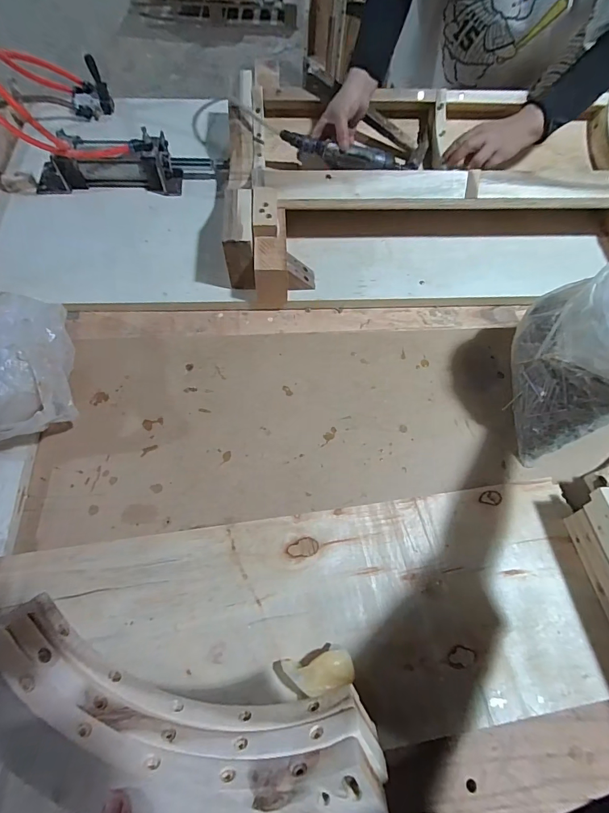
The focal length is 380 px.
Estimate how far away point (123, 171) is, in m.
0.654
